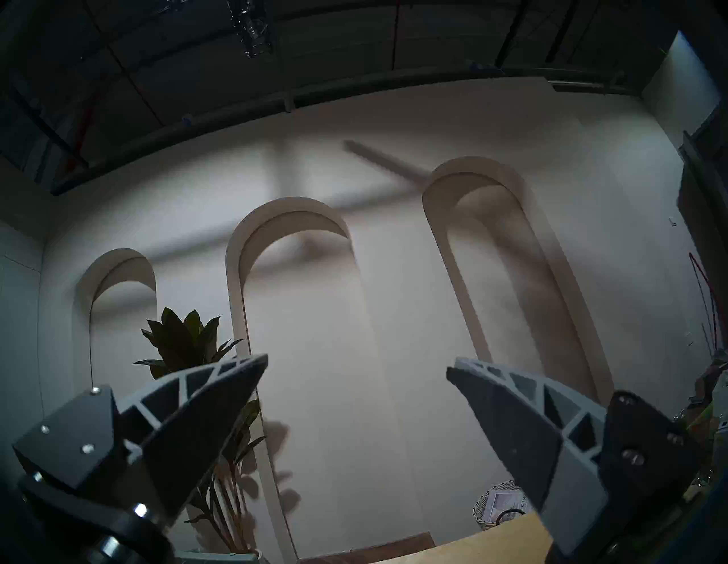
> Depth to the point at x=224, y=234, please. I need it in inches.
68.0
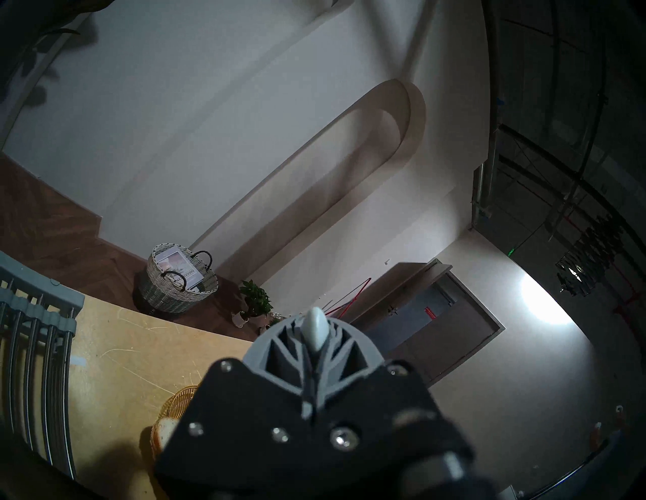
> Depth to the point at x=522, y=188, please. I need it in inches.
188.5
